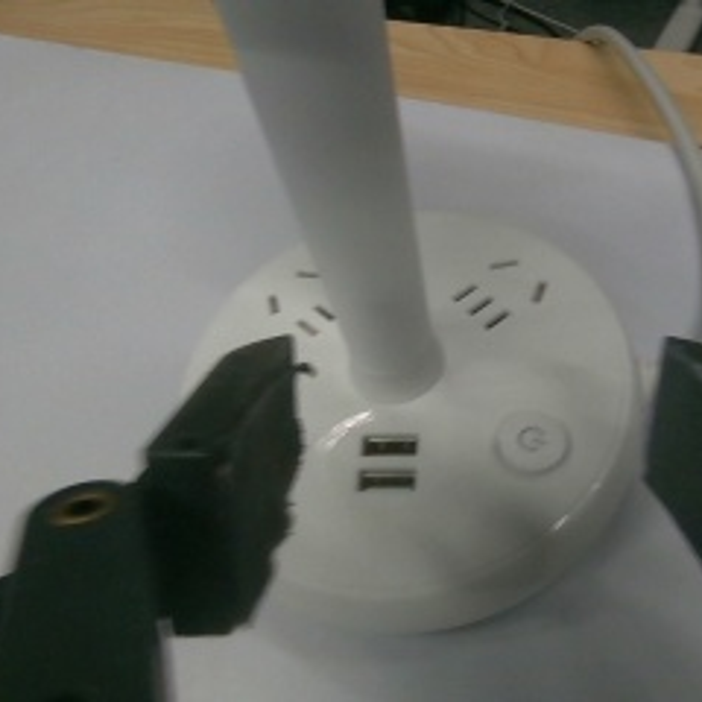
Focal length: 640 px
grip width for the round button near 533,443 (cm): 1.5
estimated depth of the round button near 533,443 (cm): 14.2
